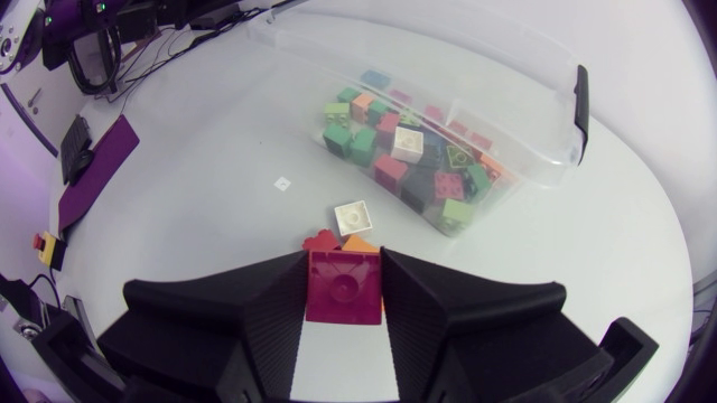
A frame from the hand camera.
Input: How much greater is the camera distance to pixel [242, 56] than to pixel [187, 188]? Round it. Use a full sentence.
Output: Taking pixel [187, 188] as the reference, pixel [242, 56] is farther away by 19 cm.
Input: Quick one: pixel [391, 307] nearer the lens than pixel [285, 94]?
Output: Yep.
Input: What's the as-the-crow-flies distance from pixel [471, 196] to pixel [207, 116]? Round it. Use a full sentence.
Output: A straight line from pixel [471, 196] to pixel [207, 116] would be 44 cm long.
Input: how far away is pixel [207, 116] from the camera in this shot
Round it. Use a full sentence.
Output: In this image, the depth of pixel [207, 116] is roughly 40 cm.
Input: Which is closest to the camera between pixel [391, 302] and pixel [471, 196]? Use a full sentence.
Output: Out of pixel [391, 302] and pixel [471, 196], closest to the camera is pixel [391, 302].
